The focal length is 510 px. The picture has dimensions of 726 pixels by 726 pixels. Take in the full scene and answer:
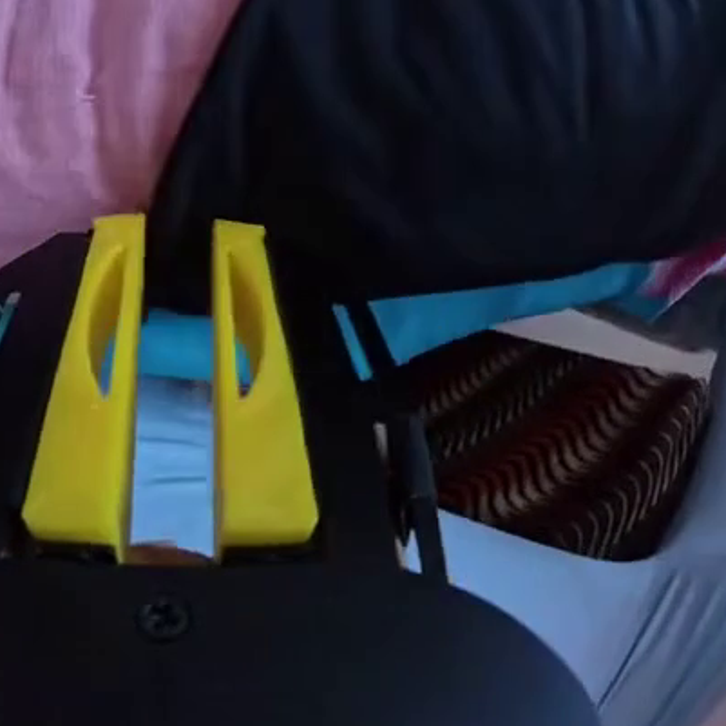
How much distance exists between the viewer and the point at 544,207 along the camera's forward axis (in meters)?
0.200

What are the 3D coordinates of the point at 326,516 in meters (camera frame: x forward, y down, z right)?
(0.072, 0.021, -0.004)

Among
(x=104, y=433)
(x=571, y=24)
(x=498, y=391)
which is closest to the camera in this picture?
(x=104, y=433)

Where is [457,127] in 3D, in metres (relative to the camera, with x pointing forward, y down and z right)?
(0.168, -0.078, 0.037)

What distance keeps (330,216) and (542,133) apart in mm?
94

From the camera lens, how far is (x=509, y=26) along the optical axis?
0.538 feet

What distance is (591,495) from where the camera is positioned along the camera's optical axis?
351mm

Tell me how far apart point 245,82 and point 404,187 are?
64mm

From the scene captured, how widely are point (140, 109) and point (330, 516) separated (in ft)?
0.411

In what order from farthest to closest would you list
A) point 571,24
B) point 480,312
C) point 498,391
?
point 498,391 → point 480,312 → point 571,24

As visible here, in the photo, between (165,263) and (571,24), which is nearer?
(165,263)

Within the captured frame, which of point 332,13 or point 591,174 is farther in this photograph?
point 591,174

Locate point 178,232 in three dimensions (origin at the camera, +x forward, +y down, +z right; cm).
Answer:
(14.1, -3.8, -5.4)

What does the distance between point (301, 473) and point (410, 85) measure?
5.30 inches

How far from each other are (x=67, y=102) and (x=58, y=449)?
4.42 inches

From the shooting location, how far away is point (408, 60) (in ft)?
0.498

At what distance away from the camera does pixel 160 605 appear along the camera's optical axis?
0.175ft

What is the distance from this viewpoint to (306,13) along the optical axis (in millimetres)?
132

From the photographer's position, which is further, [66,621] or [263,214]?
[263,214]

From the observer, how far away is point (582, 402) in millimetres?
413

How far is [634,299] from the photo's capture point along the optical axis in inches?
12.79

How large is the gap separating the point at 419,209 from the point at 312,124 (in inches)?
1.93

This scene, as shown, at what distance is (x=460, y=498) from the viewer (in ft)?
1.320
